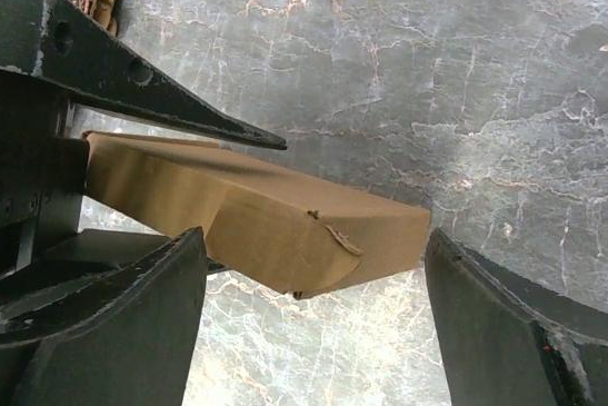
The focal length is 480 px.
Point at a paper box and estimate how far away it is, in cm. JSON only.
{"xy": [273, 221], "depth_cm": 14.1}
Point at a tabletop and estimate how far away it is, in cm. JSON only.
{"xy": [574, 82], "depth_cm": 17.6}
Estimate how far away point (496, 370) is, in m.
0.09
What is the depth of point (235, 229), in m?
0.15
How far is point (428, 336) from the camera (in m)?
0.20
